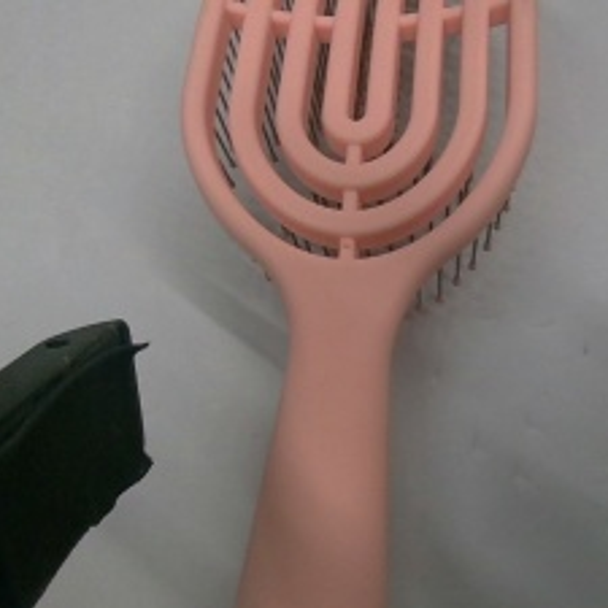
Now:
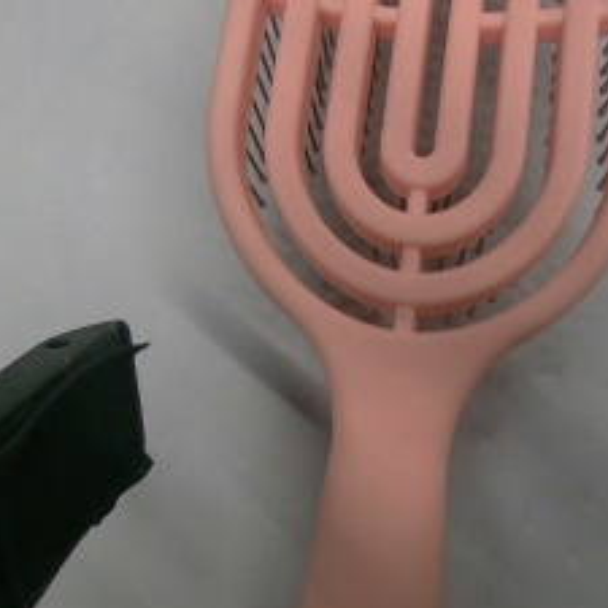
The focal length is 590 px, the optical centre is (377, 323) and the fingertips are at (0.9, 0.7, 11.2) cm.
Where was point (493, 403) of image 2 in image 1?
[439, 345]
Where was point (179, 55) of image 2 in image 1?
[165, 85]
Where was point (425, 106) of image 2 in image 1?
[358, 86]
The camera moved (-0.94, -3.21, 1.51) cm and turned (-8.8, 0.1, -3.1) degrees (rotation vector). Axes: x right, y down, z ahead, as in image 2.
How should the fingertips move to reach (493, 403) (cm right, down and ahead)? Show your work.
Match in image 1: (439, 345)
Lens distortion: small
Without the rotation = (439, 345) rotated by (8.8, -0.1, 3.1) degrees = (439, 257)
Shift in y = 257 - 403 = -146 px
Pixels from centre = 257 - 323 = -66 px
Depth = (focal length × move down - pixels from centre × move ahead) / shift = (590 × (-3.21) - (-66) × 1.51) / (-146) = (-1893.9 - (-99.66)) / (-146) = -1794.24 / (-146) = 12.3 cm
Right of the camera = (x - centre x) × depth / focal length = (493 - 377) × 12.3 / 590 = 2.4 cm
Down from the camera = (y - centre y) × depth / focal length = (403 - 323) × 12.3 / 590 = 1.7 cm
Offset = (right, down, depth) - fingertips = (2.4, 1.7, 12.3) - (0.9, 0.7, 11.2) = (1.5, 1.0, 1.1) cm
Is that point where the fingertips would close? maybe
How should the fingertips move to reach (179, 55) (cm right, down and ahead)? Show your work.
Match in image 1: (165, 85)
Lens distortion: small
Without the rotation = (165, 85) rotated by (8.8, -0.1, 3.1) degrees = (163, -41)
Shift in y = -41 - 55 = -96 px
Pixels from centre = -41 - 323 = -364 px
Depth = (focal length × move down - pixels from centre × move ahead) / shift = (590 × (-3.21) - (-364) × 1.51) / (-96) = (-1893.9 - (-549.64)) / (-96) = -1344.26 / (-96) = 14.0 cm
Right of the camera = (x - centre x) × depth / focal length = (179 - 377) × 14.0 / 590 = -4.7 cm
Down from the camera = (y - centre y) × depth / focal length = (55 - 323) × 14.0 / 590 = -6.4 cm
Offset = (right, down, depth) - fingertips = (-4.7, -6.4, 14.0) - (0.9, 0.7, 11.2) = (-5.6, -7.1, 2.8) cm
Is that point where the fingertips would close? no
